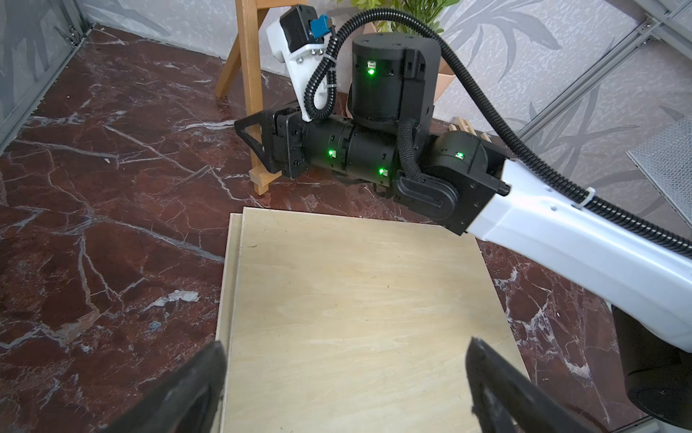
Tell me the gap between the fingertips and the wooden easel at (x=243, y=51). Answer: roughly 325 millimeters
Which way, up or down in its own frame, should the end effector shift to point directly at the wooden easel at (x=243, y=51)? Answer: up
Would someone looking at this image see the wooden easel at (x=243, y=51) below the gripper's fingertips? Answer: no
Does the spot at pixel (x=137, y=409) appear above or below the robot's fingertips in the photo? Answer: below
